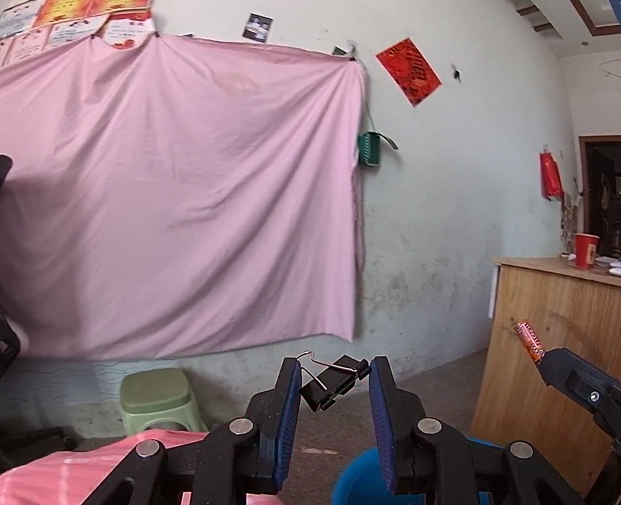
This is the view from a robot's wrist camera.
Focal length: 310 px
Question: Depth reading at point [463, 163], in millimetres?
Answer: The picture puts point [463, 163] at a depth of 1542 millimetres.

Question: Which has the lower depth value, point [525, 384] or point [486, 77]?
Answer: The nearer to the camera, of point [525, 384] and point [486, 77], is point [525, 384].

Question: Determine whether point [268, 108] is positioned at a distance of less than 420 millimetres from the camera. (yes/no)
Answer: No.

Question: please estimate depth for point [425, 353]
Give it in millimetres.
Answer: From where the picture was taken, point [425, 353] is about 1516 millimetres away.

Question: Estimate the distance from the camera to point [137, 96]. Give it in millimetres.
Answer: The camera is separated from point [137, 96] by 851 millimetres.

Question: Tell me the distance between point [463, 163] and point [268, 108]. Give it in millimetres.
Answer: The distance from point [463, 163] to point [268, 108] is 1113 millimetres.

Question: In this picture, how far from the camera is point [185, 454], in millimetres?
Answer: Point [185, 454] appears at a camera distance of 64 millimetres.

